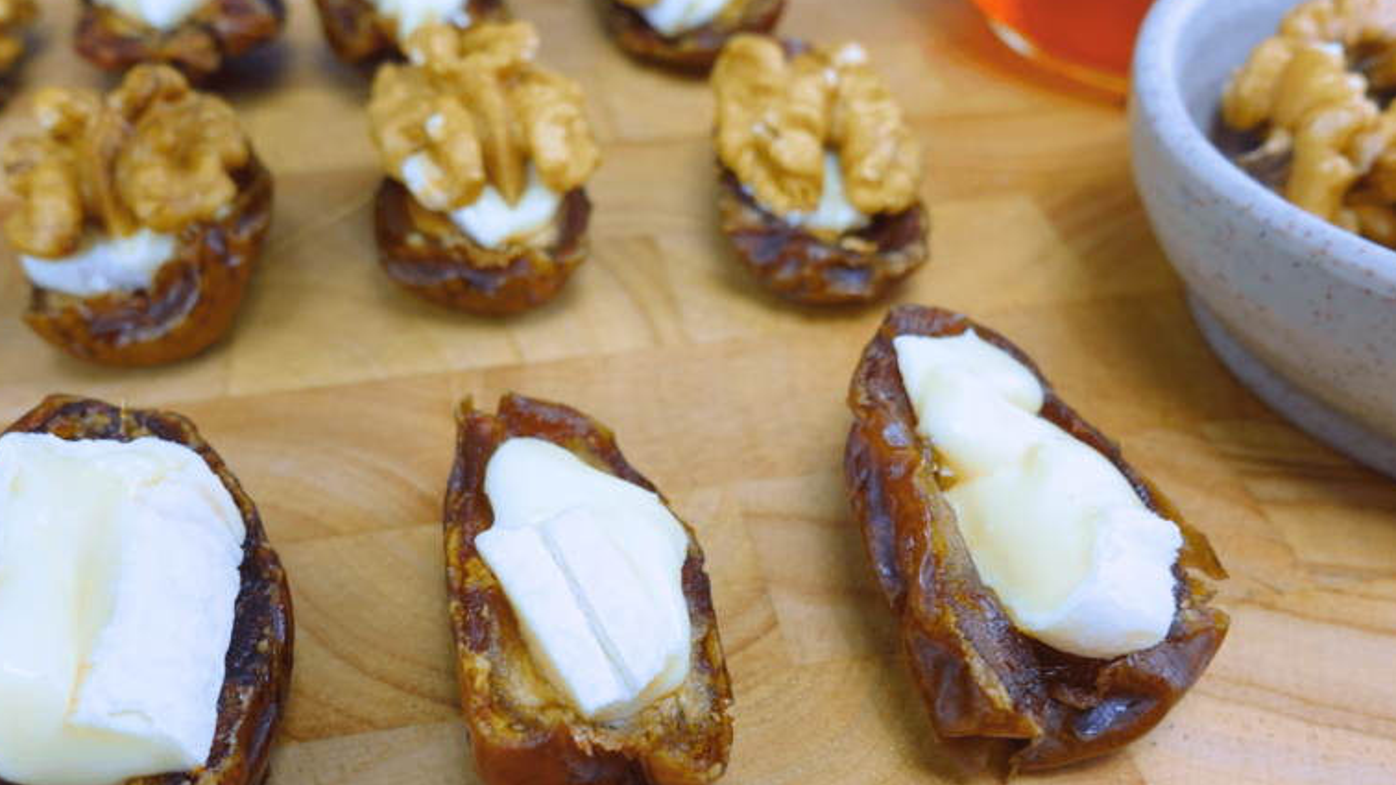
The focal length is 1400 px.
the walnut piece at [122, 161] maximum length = 3 centimeters
